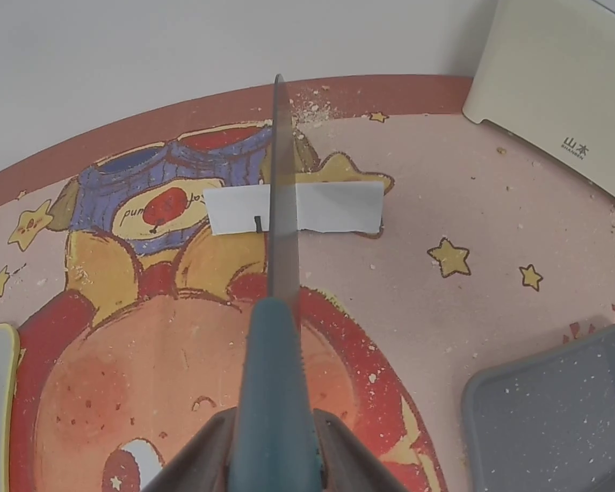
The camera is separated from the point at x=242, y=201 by 179 mm.
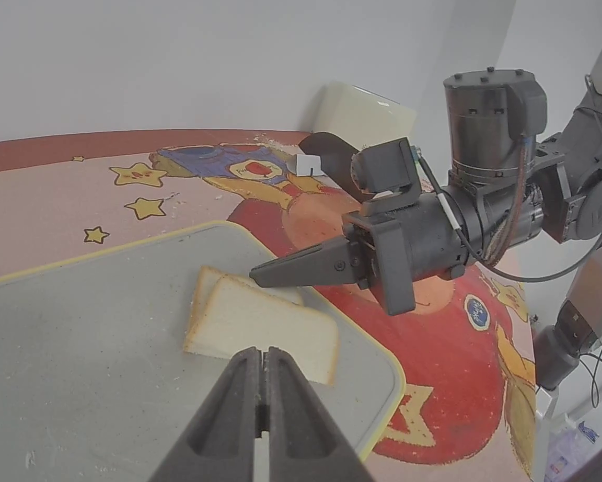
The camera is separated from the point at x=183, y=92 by 388 mm.
